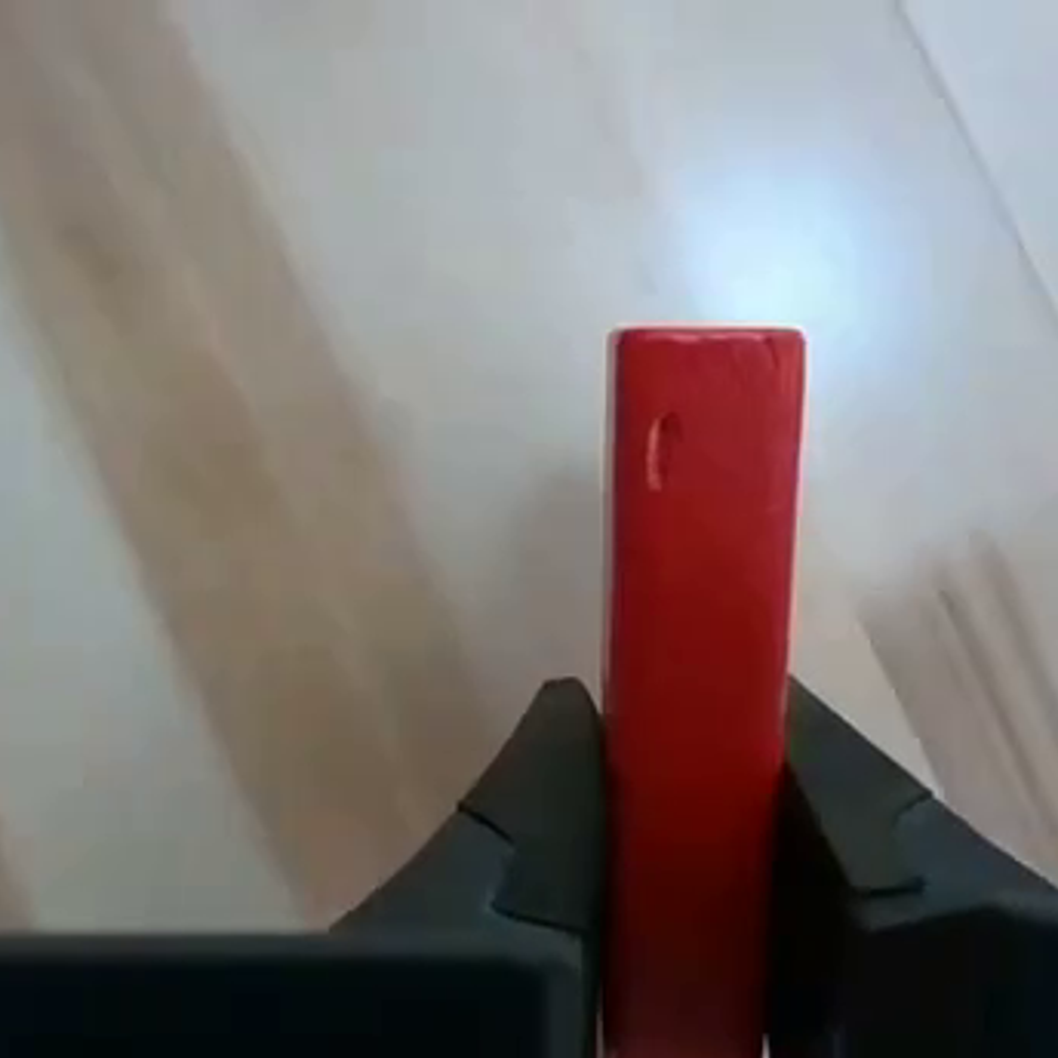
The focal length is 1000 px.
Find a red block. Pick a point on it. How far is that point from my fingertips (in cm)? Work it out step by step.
Where the fingertips would meet: at (638, 730), depth ≈ 10.9 cm
Red block: at (702, 678), depth ≈ 8.0 cm
Ahead = object depth - fingertip depth = 8.0 - 10.9 = -2.9 cm
Right of the fingertips ≈ 0.2 cm
Down from the fingertips ≈ -0.9 cm
Straight-line distance = √(ahead² + right² + down²) = √((-2.9)² + 0.2² + (-0.9)²) = 3.0 cm
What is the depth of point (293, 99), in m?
0.140
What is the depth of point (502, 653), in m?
0.139
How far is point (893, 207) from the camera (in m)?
0.137
